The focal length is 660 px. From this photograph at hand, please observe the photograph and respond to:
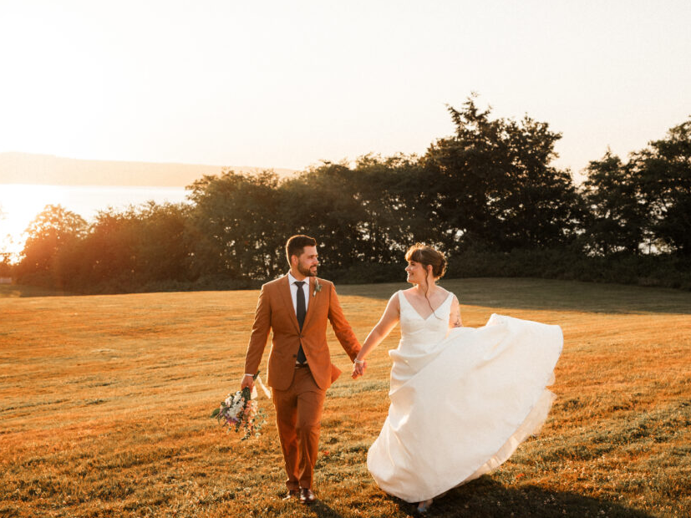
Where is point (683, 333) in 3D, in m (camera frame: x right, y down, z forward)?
(7.76, 1.72, 14.99)

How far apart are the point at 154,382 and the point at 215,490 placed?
891 centimetres

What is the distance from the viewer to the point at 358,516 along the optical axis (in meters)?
6.10

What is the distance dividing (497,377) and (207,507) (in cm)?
321

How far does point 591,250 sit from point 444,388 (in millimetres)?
36837

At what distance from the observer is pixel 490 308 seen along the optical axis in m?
28.0

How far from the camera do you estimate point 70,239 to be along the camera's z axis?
54548 millimetres

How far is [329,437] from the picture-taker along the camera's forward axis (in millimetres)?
8997

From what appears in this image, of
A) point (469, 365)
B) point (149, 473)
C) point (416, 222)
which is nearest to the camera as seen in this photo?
point (469, 365)

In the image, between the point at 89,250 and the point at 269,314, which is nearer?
the point at 269,314

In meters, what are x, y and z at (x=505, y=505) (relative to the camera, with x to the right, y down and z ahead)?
(1.48, 2.29, 6.10)

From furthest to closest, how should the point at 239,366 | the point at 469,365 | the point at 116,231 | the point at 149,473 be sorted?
the point at 116,231 → the point at 239,366 → the point at 149,473 → the point at 469,365

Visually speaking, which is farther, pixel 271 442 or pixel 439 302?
pixel 271 442

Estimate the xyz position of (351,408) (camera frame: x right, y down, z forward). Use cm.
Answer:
(10, 242, 1071)

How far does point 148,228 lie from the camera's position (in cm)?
5167

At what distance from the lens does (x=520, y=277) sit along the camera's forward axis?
4073 centimetres

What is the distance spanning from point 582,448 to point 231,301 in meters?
26.4

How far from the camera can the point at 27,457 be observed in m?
8.87

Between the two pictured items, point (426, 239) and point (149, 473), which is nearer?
point (149, 473)

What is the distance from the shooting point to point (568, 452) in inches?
292

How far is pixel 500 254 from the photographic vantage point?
4308 centimetres

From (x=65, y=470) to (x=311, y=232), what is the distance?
38934 millimetres

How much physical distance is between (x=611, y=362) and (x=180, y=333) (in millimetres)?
15650
